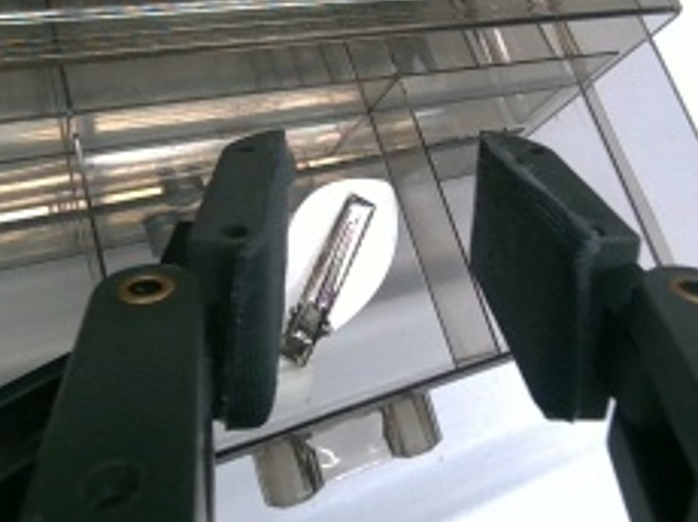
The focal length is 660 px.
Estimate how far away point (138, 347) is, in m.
0.06
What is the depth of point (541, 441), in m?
0.22
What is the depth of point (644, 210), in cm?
17.8
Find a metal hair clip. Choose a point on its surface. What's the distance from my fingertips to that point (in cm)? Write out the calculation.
Where the fingertips would meet: at (395, 194), depth ≈ 11.2 cm
Metal hair clip: at (308, 329), depth ≈ 13.9 cm
Ahead = object depth - fingertip depth = 13.9 - 11.2 = 2.7 cm
Right of the fingertips ≈ -1.6 cm
Down from the fingertips ≈ 2.9 cm
Straight-line distance = √(ahead² + right² + down²) = √(2.7² + (-1.6)² + 2.9²) = 4.3 cm
